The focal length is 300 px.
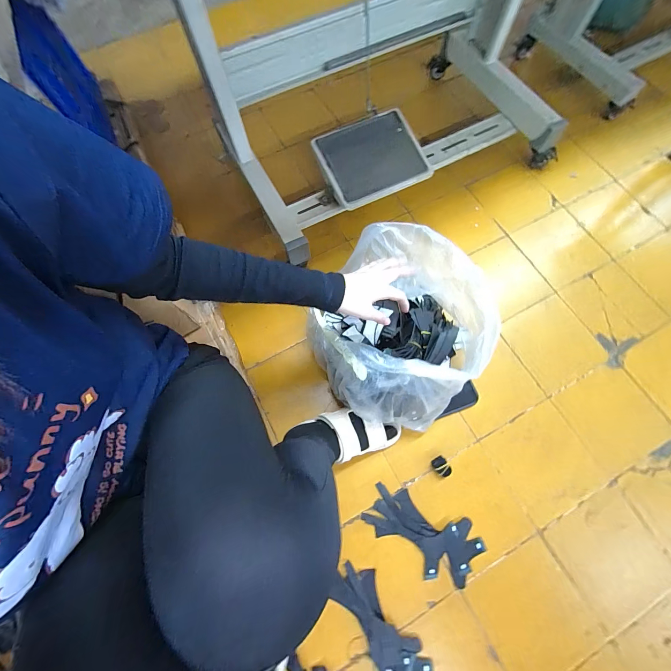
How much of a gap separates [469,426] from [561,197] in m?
0.708

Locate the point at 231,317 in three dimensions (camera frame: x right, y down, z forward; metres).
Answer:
(-0.263, -0.045, 0.762)

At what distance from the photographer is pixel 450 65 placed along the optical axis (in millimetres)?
933

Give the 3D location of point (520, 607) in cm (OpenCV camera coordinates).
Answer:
(34.8, 51.1, 56.8)

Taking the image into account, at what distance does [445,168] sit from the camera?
0.846 meters

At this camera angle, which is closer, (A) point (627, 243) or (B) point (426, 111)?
(A) point (627, 243)

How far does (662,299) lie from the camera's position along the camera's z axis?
2.456ft

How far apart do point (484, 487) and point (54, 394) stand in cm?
72.6

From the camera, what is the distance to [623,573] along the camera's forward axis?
23.03 inches

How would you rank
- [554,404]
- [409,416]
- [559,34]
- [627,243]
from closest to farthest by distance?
[409,416]
[554,404]
[627,243]
[559,34]

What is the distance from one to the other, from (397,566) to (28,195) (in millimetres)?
744

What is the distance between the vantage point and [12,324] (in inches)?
6.48

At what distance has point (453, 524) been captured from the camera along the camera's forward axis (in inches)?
24.33

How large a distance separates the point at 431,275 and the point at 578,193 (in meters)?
0.681

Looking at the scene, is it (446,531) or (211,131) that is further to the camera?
(211,131)

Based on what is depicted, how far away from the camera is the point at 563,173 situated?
0.876m

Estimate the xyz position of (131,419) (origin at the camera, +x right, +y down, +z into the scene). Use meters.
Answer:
(-0.237, 0.097, 0.351)

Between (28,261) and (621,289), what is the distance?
1.077 metres

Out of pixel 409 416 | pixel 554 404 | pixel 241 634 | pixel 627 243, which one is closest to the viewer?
pixel 241 634

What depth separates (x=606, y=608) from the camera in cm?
56.5

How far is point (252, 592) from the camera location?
200mm

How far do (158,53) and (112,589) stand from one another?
140.2 cm
